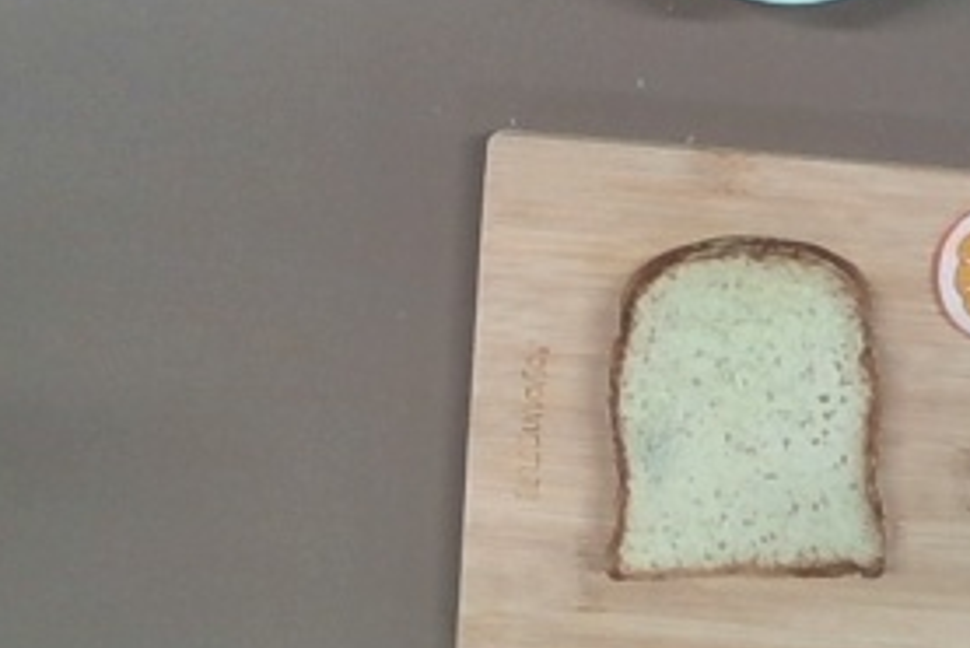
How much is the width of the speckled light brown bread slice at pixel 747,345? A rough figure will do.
107 millimetres
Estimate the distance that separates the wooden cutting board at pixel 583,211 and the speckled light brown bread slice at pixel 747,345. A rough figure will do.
86 millimetres
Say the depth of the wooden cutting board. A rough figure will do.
556 millimetres
